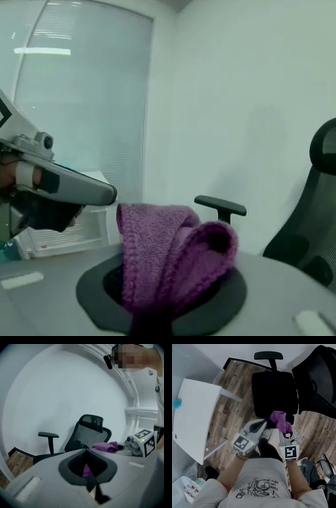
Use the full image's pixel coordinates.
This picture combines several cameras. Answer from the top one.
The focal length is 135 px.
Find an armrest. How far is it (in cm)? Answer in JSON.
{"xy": [221, 206], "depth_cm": 57.1}
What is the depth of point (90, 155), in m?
1.076
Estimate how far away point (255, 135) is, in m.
0.675
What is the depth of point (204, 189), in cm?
100.8
